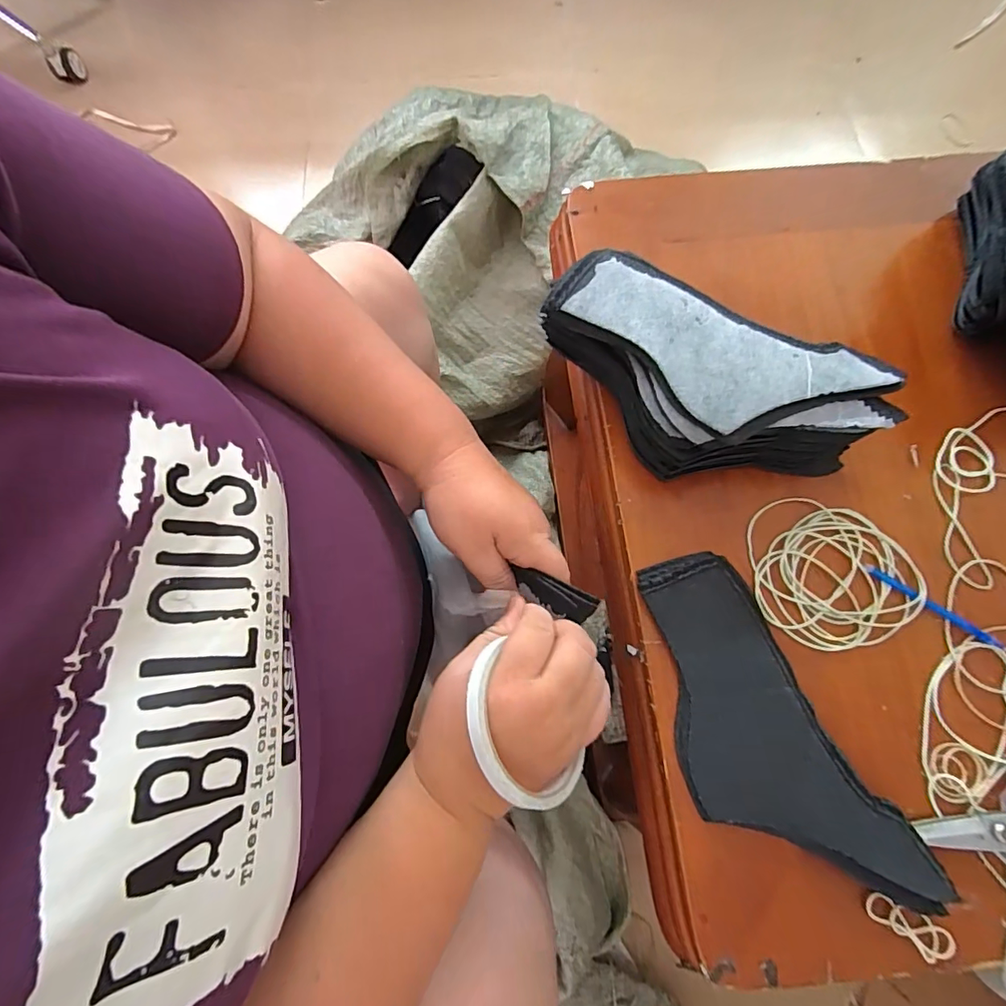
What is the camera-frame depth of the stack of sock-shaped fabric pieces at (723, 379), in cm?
36.0
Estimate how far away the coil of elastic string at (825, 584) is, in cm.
35.7
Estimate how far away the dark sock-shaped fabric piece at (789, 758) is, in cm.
31.9
